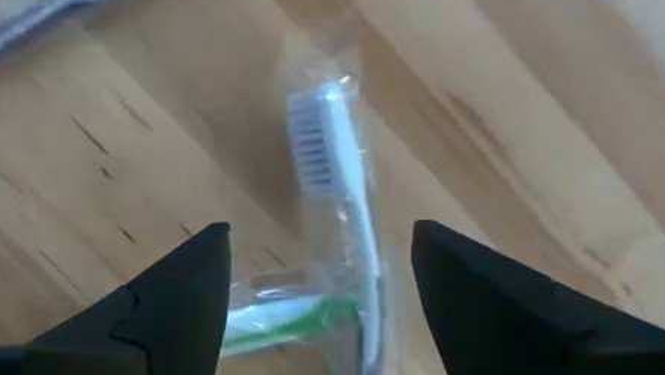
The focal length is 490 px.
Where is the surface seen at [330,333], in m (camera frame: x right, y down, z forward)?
(-0.001, 0.043, 0.149)

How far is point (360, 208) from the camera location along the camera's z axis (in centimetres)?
14.2

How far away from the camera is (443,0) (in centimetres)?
13.9

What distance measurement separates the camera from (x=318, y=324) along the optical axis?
146 mm

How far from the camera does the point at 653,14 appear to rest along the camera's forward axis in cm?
15.3

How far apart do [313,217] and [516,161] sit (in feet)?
0.209

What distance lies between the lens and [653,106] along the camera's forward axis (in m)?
0.159

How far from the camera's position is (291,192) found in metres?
0.140

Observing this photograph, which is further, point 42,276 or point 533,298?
point 42,276

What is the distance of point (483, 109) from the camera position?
0.147 meters

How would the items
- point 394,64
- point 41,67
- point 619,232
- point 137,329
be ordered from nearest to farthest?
1. point 137,329
2. point 41,67
3. point 394,64
4. point 619,232

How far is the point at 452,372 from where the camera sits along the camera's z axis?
0.307 feet

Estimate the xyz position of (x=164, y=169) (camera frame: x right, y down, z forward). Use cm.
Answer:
(-4.7, -0.5, 13.1)

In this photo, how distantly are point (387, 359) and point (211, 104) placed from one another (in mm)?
94

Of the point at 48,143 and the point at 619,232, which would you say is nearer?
the point at 48,143

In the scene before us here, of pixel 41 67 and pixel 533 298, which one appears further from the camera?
pixel 41 67

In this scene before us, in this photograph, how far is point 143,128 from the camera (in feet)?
0.420

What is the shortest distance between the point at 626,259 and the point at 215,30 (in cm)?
14.6

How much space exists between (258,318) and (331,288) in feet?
0.075

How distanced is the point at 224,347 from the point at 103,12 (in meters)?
0.098

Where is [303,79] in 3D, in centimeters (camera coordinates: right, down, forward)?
(-0.8, -3.0, 13.5)

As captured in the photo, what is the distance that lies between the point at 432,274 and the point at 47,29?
0.359ft

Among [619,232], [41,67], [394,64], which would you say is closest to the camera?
[41,67]
